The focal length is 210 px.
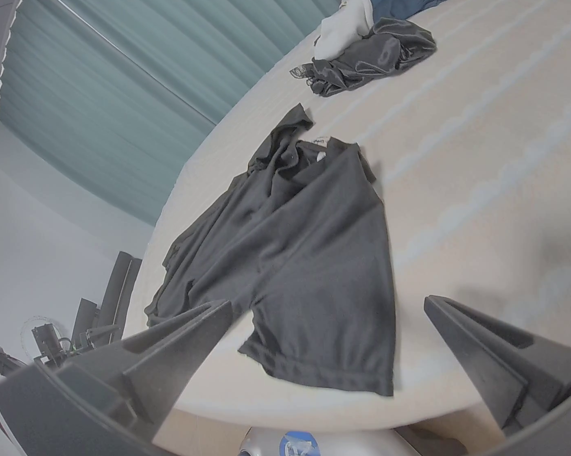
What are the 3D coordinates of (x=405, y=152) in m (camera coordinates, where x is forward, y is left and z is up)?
(0.171, -0.113, 0.071)

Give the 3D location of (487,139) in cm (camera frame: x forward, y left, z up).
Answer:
(11.0, -16.0, 6.7)

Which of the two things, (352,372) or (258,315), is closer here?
(352,372)

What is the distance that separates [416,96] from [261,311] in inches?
11.61

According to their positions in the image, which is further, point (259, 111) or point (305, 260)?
point (259, 111)

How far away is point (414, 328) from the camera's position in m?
0.117

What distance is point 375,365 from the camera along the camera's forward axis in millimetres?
121

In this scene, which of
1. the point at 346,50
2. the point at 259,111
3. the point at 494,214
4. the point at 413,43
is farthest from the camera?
the point at 259,111

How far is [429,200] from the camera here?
138 mm

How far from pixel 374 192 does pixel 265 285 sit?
0.145 m

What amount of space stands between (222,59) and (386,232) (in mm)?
1699

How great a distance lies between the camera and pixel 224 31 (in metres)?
1.069

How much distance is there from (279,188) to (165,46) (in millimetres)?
1743

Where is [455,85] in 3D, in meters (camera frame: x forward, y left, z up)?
(0.145, -0.177, 0.149)

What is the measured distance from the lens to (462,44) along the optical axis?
0.147 meters

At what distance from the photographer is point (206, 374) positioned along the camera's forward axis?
10.27 inches

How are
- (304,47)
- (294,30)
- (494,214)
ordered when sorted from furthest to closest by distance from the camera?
(294,30) > (304,47) > (494,214)

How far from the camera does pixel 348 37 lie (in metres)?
0.268

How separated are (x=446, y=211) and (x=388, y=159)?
0.083 metres

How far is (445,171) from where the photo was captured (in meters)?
0.134

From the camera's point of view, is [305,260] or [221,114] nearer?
[305,260]

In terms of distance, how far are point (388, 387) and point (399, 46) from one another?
38.3cm

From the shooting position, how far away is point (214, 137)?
3.610 ft
